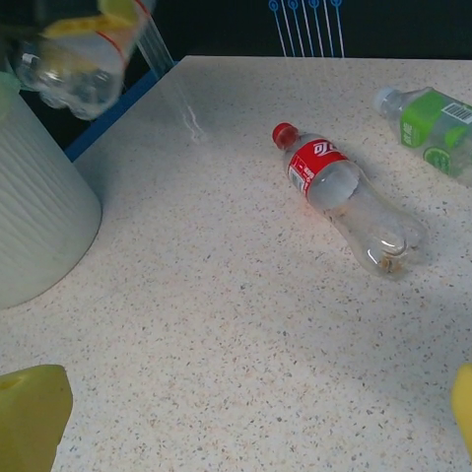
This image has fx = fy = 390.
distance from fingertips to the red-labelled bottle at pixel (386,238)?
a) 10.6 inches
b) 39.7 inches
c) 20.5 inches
a
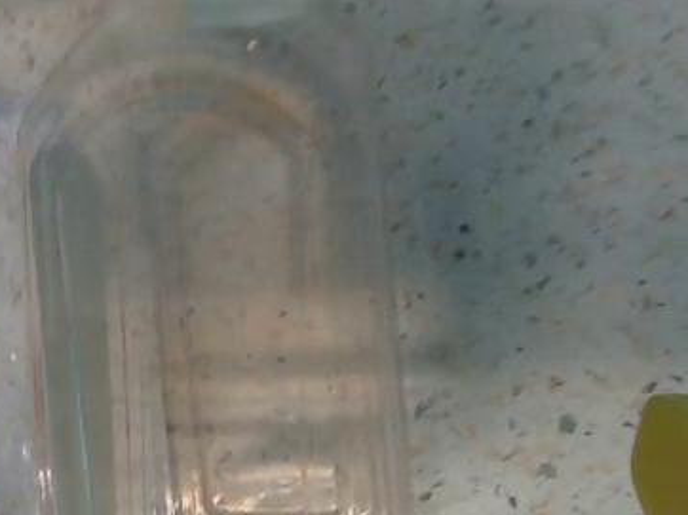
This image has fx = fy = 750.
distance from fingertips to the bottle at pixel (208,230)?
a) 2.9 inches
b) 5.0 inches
a
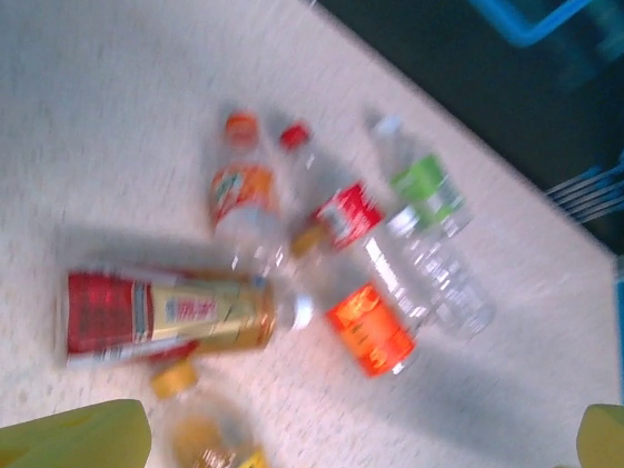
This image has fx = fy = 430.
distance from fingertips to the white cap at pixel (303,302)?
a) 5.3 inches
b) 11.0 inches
b
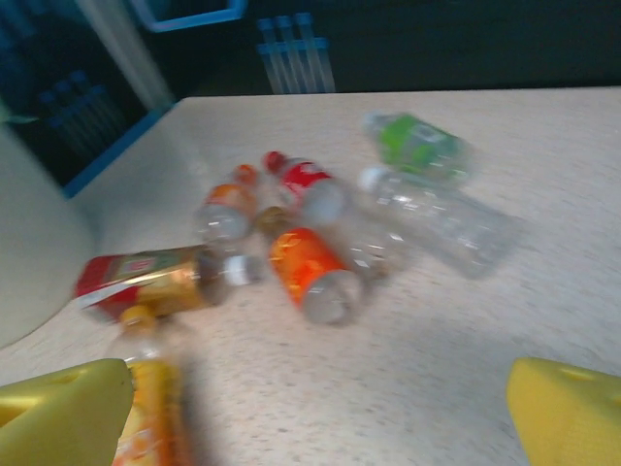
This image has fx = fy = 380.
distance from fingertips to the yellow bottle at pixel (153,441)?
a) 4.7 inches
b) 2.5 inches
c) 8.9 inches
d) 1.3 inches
c
